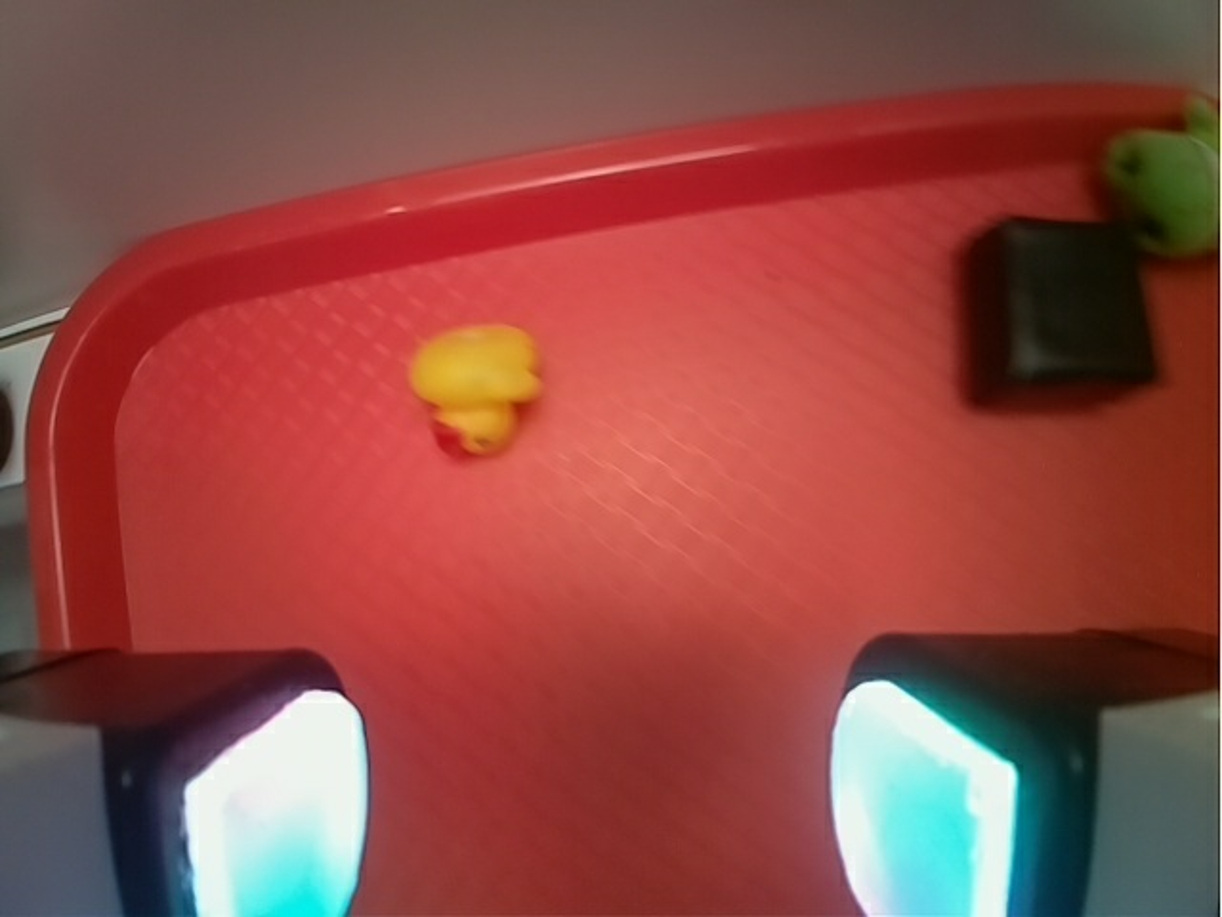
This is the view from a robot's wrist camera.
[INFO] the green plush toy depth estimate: 155 millimeters
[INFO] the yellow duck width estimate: 31 millimeters
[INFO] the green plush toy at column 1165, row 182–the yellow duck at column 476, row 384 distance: 198 millimeters
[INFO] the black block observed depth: 149 millimeters
